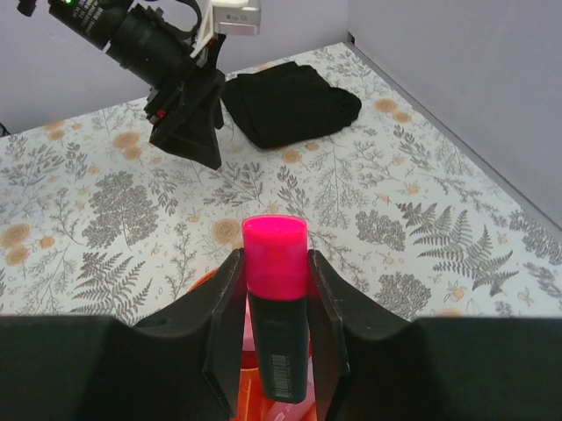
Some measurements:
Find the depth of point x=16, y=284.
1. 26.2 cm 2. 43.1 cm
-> 2
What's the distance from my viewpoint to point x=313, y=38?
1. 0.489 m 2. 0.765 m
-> 2
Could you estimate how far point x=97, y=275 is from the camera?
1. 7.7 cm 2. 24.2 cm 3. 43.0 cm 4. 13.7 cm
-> 3
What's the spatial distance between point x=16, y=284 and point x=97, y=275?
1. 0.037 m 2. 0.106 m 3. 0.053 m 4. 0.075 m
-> 2
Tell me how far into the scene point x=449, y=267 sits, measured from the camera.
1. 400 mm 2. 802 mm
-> 1
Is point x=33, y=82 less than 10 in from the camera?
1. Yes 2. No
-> 2
